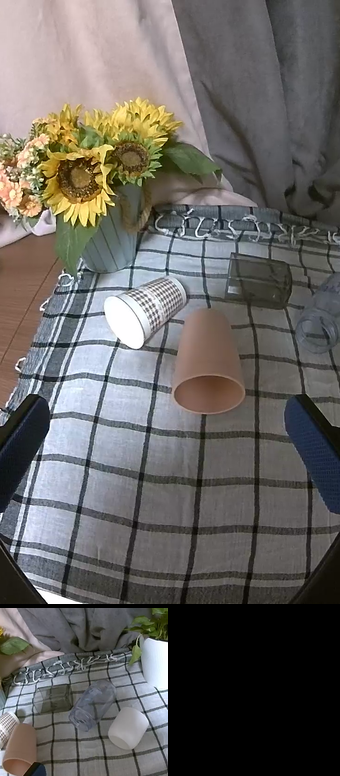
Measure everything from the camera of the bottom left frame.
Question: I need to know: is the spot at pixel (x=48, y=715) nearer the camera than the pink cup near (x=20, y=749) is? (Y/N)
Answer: N.

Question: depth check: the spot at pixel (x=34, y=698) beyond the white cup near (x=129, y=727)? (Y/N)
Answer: Y.

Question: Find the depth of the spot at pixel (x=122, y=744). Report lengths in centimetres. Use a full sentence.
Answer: The distance from the camera to the spot at pixel (x=122, y=744) is 28.4 centimetres.

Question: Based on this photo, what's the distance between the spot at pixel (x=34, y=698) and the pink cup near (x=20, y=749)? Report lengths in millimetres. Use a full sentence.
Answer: distance from the spot at pixel (x=34, y=698) to the pink cup near (x=20, y=749) is roughly 227 millimetres

